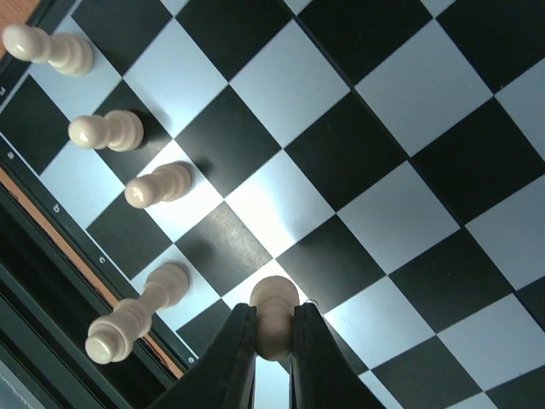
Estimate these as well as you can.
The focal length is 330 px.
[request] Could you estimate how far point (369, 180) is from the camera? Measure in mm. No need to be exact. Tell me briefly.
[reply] It's roughly 122 mm from the lens.
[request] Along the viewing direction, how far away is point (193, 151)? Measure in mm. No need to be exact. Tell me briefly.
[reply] I'd estimate 133 mm.
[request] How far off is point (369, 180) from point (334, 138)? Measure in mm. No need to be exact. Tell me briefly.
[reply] Best guess: 20 mm.
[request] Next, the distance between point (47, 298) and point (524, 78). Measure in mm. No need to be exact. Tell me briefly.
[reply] Around 257 mm.
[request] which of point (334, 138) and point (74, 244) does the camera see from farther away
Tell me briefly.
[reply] Point (74, 244) is the more distant one.
